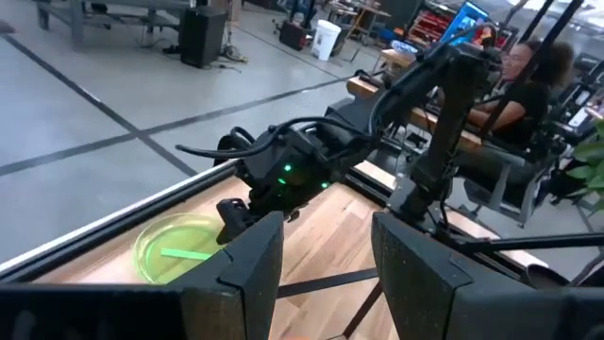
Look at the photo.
Question: Between point <52, 224> and point <257, 275>, how far is it? Give it in m. Format: JSON
Answer: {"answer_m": 1.74}

Question: In this picture, how far from the camera is point <52, 224>? Give it in m. Format: JSON
Answer: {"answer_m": 1.37}

Question: Camera distance of point <306, 53>? Give it in m. Format: JSON
Answer: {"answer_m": 5.27}

Question: which one is more distant point <298, 314> or point <45, 104>
Format: JSON
Answer: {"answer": "point <45, 104>"}

